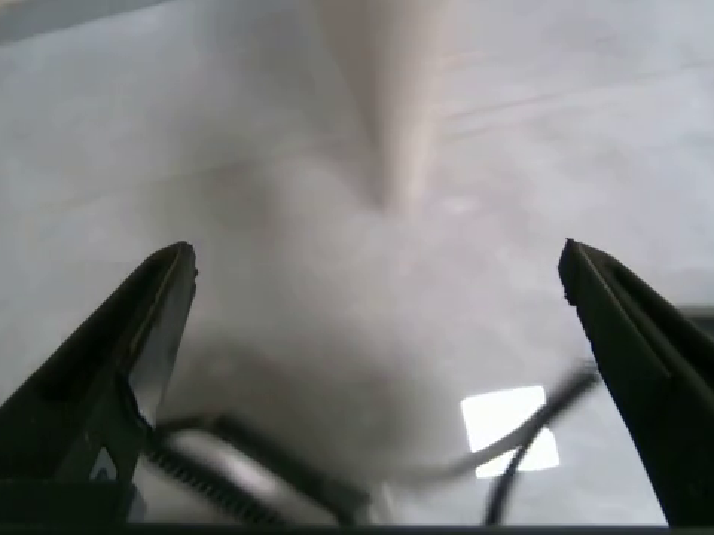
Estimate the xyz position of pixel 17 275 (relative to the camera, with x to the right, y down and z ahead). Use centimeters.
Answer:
(-48.9, 1.2, 68.3)

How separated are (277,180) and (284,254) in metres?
0.101

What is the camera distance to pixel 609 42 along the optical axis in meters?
0.615

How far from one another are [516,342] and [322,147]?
0.356m

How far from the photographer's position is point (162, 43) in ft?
2.143

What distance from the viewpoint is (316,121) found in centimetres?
64.2

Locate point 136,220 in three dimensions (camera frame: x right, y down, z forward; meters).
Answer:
(-0.307, -0.065, 0.667)

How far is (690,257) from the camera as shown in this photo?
614mm

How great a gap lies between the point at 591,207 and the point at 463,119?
196mm

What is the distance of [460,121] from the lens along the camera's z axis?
625 mm

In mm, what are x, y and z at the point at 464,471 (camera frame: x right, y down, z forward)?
(136, 258, 615)

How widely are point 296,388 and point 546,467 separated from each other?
1.073 feet

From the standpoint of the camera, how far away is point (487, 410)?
0.616 meters

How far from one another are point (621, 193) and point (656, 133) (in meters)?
0.088

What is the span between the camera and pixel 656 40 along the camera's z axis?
0.611m

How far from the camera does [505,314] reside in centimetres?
62.4

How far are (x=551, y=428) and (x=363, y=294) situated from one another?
0.285m

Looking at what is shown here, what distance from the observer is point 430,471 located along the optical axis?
0.619 meters
